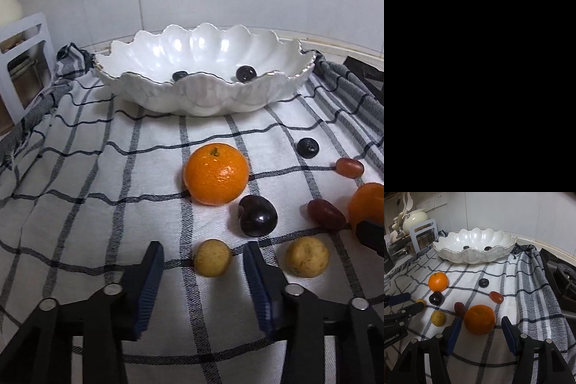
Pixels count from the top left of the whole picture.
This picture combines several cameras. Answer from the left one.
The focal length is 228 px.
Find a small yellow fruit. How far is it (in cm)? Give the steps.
Pixel: (213, 258)
Edge pixels: (194, 253), (229, 264)
Apparent span = sqrt((229 - 194)**2 + (264 - 253)**2) = 37 px
Real span ~ 2.2 cm
Distance from the camera = focal length * real span / apparent span = 228 * 2.2 / 37 = 13.6 cm
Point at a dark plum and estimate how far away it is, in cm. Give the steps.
Pixel: (258, 221)
Edge pixels: (254, 195), (261, 237)
Apparent span = sqrt((261 - 254)**2 + (237 - 195)**2) = 43 px
Real span ~ 2.8 cm
Distance from the camera = focal length * real span / apparent span = 228 * 2.8 / 43 = 14.8 cm
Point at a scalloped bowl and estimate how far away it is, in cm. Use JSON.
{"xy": [206, 100], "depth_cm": 19.3}
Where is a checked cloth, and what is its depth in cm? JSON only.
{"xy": [57, 215], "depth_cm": 16.7}
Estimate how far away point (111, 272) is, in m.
0.137
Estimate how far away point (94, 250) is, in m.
0.148
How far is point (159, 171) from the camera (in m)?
0.196
